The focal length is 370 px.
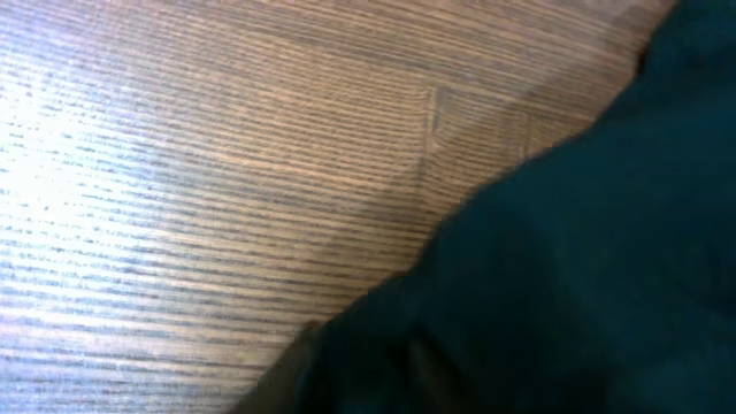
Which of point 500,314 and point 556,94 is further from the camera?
point 556,94

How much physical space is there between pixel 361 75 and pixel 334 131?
0.022m

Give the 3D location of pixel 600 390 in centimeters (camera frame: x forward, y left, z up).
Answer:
(12.4, -7.8, -6.1)

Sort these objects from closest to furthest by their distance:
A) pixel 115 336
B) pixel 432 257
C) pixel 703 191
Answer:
1. pixel 115 336
2. pixel 432 257
3. pixel 703 191

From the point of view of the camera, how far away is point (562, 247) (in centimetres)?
13.2

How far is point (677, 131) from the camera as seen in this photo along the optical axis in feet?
0.472

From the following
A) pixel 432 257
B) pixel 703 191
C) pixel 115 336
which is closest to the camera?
pixel 115 336

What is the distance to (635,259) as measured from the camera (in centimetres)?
13.8

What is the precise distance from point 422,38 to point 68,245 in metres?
0.124

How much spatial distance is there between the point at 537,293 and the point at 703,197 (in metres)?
0.081

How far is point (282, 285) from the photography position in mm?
107

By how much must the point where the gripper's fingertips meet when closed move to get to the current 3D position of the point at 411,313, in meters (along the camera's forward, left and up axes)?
(0.018, -0.014, 0.002)

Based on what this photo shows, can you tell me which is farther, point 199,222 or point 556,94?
point 556,94

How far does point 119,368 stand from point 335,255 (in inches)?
2.45

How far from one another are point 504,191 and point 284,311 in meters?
0.083

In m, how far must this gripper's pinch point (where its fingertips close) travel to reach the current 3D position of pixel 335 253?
0.028

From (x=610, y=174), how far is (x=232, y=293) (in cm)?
13.9

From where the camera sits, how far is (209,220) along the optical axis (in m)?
0.104

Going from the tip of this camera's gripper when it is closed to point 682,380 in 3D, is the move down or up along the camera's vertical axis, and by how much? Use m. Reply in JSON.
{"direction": "down", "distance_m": 0.027}

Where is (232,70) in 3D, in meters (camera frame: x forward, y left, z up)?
(0.112, 0.041, 0.041)

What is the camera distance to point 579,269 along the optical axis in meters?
0.131

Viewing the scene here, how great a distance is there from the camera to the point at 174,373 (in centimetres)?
9.7

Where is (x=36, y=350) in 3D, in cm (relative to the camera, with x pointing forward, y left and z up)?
(8.9, 8.0, -3.4)

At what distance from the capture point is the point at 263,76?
115mm

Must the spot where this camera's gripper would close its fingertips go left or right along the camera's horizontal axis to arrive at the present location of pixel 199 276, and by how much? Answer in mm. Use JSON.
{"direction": "left", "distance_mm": 45}

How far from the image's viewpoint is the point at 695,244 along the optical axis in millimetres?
142
